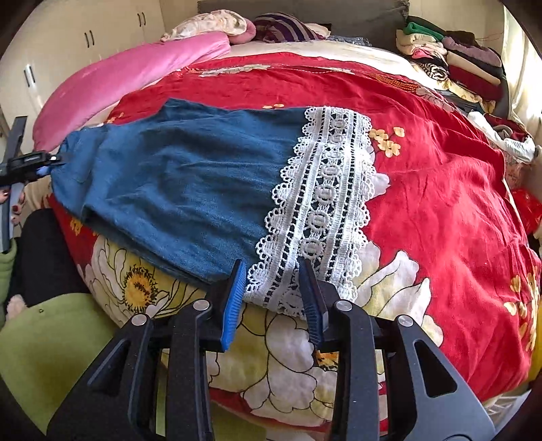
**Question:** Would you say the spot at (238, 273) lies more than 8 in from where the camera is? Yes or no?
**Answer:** No.

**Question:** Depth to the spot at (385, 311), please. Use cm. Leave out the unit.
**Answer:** 10.7

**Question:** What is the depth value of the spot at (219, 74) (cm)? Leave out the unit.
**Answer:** 42.3

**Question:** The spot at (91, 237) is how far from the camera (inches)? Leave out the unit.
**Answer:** 6.6

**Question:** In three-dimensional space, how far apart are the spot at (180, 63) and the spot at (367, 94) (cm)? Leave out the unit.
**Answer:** 81.3

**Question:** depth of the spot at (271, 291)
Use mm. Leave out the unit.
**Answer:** 119

